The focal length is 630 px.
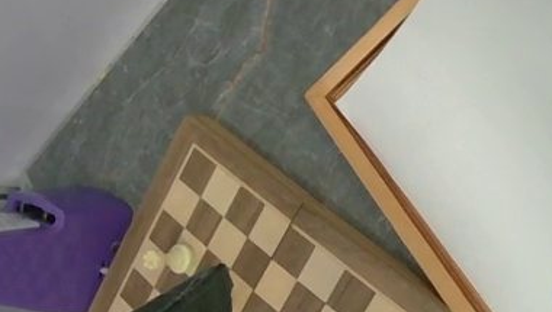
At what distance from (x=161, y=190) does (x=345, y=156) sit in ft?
0.587

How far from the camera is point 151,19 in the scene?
2.084ft

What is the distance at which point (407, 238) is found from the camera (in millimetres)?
438

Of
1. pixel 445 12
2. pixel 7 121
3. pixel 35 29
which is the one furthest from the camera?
pixel 7 121

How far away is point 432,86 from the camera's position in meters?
0.455

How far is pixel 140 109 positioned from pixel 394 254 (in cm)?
29.6

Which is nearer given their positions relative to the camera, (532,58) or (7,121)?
(532,58)

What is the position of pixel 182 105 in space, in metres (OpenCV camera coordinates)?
(-0.080, -0.045, 0.602)

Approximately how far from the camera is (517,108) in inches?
16.40

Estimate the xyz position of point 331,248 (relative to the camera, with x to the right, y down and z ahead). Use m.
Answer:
(0.042, 0.069, 0.464)

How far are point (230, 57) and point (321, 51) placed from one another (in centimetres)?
9.4

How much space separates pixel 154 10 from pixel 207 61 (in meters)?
0.084

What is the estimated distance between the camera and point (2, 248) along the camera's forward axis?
0.552m

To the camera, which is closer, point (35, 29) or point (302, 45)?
point (302, 45)

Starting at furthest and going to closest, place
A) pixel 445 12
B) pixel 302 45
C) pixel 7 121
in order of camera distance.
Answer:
pixel 7 121 > pixel 302 45 > pixel 445 12

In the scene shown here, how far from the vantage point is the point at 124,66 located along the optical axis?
2.134ft

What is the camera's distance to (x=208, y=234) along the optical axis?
21.04 inches

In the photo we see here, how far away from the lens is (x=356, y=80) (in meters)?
0.490

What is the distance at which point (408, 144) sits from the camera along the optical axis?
0.462m

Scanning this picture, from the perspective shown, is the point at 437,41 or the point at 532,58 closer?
the point at 532,58

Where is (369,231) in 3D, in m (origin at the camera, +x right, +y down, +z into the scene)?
(0.072, 0.057, 0.474)

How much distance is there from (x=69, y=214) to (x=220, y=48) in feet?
0.633

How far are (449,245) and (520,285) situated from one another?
5.8 cm
